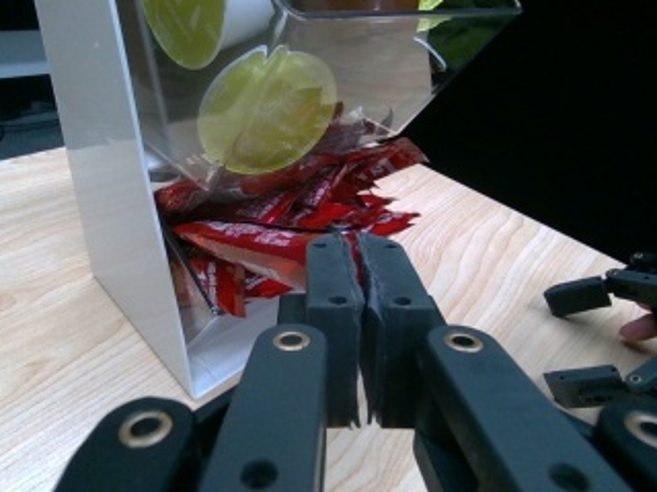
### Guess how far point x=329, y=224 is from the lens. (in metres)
0.214 m or so.

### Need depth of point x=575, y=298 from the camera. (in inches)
I'd estimate 13.3 in.

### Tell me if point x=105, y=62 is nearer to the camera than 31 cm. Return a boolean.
True

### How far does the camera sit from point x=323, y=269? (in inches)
The camera is 3.7 in from point x=323, y=269.

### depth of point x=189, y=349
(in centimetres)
26.1 cm or so.

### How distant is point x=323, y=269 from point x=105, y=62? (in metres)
Around 0.137 m.

